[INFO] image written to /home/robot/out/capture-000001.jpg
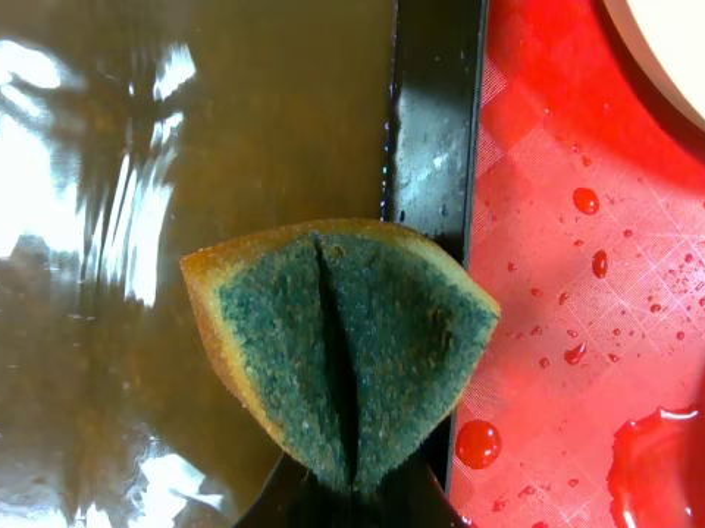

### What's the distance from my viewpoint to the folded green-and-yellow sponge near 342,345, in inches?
3.0 inches.

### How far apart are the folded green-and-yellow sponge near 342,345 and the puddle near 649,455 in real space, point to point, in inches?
4.2 inches.

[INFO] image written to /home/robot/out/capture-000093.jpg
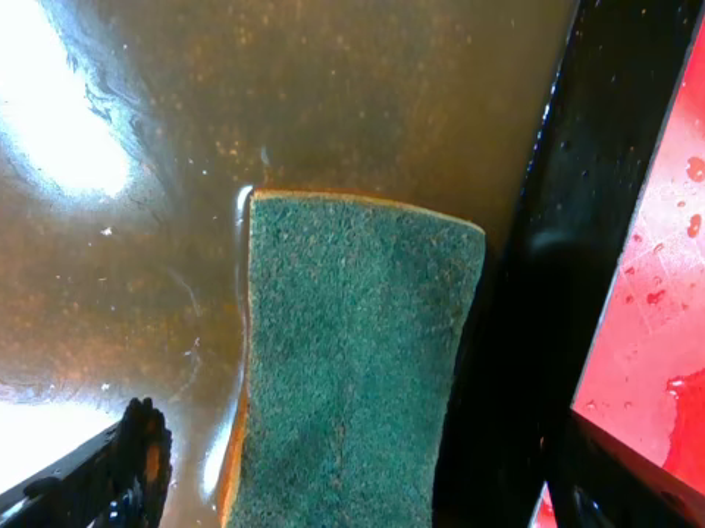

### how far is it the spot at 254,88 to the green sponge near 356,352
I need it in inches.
2.8 inches.

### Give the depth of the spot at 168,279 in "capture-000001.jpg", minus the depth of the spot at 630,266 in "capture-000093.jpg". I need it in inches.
-1.3 inches.

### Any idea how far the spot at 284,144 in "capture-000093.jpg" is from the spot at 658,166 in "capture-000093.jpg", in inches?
4.3 inches.

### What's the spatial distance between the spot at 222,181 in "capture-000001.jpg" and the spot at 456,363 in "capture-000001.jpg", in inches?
2.7 inches.

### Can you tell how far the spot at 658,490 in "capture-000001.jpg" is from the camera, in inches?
5.2 inches.

